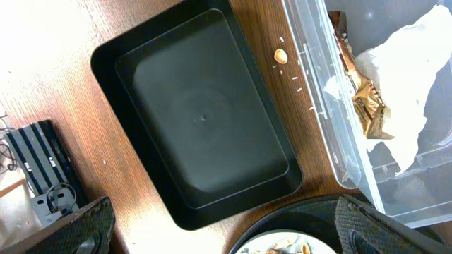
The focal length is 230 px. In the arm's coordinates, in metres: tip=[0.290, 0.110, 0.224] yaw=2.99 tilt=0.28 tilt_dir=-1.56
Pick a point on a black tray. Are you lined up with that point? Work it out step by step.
Black tray: pixel (176, 71)
Where the gripper would land: (233, 122)
Gap right in the image ≈ -0.079 m
Gap up in the image ≈ 0.069 m
Image right, in the arm's axes = (cos(yaw), sin(yaw)) = (cos(2.99), sin(2.99)) = (-0.989, 0.151)
Image up, in the arm's axes = (-sin(yaw), cos(yaw)) = (-0.151, -0.989)
Move = gap right × image right + gap up × image up = -0.079 × (-0.989, 0.151) + 0.069 × (-0.151, -0.989) = (0.068, -0.080) m
New position = tip + move = (0.290, 0.110) + (0.068, -0.080) = (0.358, 0.030) m
Distance to move = √(0.068² + (-0.080)²) = 0.105 m
Lined up (within 0.02 m)? 0.105 ≥ 0.02, so no
